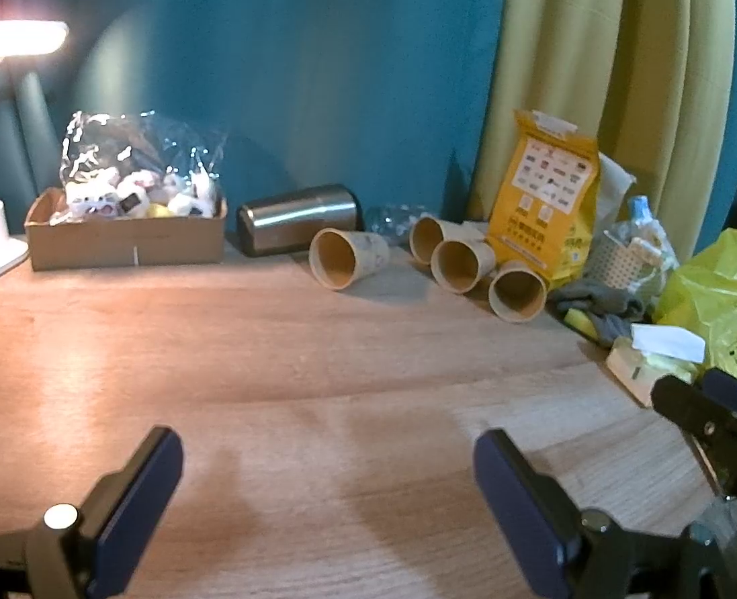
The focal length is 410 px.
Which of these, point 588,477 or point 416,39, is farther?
point 416,39

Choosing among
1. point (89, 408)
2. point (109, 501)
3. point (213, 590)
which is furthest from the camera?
point (89, 408)

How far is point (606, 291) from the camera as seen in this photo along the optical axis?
506 mm

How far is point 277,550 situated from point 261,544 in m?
0.011

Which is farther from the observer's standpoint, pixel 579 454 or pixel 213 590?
pixel 579 454

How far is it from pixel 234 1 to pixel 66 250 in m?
0.377

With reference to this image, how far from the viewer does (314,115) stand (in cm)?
54.7

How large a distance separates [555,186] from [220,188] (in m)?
0.476

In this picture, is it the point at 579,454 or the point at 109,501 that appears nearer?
the point at 109,501

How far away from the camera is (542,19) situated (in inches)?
21.36

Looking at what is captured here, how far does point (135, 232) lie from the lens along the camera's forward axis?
1.380 feet

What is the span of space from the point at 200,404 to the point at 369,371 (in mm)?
157

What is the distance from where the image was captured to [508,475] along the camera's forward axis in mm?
93

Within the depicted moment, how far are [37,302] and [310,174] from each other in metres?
0.417

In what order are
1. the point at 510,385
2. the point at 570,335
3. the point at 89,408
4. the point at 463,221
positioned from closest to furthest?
the point at 89,408
the point at 510,385
the point at 570,335
the point at 463,221

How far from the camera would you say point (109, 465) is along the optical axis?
0.226 m

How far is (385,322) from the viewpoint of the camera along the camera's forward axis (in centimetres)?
45.9

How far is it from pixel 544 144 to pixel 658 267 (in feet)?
0.807

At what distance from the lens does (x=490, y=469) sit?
0.343 feet

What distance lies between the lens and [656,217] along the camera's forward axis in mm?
729

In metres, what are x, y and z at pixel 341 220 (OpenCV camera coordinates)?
(-0.035, -0.107, 0.554)

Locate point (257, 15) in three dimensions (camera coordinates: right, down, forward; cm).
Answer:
(-13.1, -37.3, 43.1)

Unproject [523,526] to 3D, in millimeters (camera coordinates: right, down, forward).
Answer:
(38, 52, 82)
